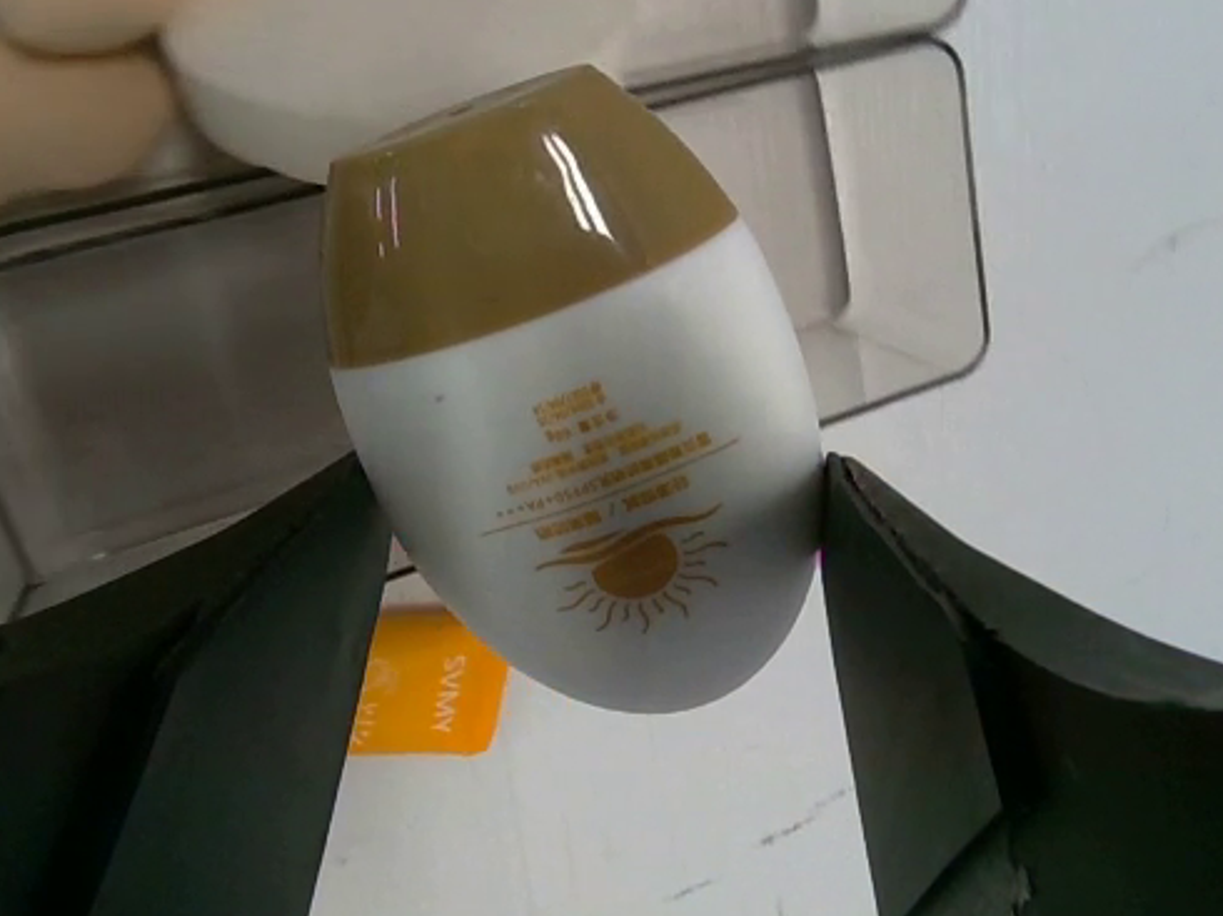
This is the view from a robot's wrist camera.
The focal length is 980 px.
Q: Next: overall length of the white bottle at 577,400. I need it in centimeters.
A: Around 9.1 cm.
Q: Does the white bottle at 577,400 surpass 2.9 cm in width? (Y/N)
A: Y.
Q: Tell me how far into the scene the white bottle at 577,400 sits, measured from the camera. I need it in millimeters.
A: Around 119 mm.
